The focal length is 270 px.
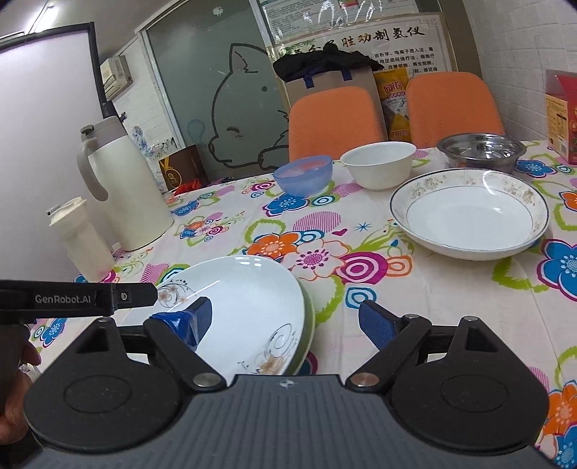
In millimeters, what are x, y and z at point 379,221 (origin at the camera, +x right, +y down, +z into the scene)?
(104, -17, 298)

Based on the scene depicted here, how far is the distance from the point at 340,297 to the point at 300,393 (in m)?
0.170

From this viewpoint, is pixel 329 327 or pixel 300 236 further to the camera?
pixel 300 236

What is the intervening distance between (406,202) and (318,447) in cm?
28.4

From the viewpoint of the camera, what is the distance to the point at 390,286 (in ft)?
0.681

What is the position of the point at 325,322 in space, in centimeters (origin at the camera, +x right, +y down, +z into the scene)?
(2.8, 6.6, 19.8)

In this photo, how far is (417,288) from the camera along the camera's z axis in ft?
0.642

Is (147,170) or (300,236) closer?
(300,236)

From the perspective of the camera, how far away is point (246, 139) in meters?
1.607

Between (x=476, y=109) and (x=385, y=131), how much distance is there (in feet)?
1.488

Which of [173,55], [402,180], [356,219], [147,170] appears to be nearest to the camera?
[356,219]

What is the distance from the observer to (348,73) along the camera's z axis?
1.031 m

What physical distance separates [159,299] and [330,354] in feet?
0.566

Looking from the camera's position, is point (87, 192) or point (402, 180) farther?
point (87, 192)

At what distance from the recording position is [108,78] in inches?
56.93

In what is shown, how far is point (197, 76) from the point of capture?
144.1 cm

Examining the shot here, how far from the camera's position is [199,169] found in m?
1.715

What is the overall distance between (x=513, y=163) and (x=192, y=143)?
6.104 ft

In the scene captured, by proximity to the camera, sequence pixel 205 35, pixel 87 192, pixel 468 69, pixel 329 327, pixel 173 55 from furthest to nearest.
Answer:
pixel 173 55 > pixel 205 35 > pixel 468 69 > pixel 87 192 > pixel 329 327

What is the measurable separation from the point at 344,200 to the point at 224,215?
212 mm

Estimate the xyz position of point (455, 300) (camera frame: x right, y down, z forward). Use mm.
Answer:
(125, 48, 170)

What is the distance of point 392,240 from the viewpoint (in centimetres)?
26.0

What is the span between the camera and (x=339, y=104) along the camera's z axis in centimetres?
86.3
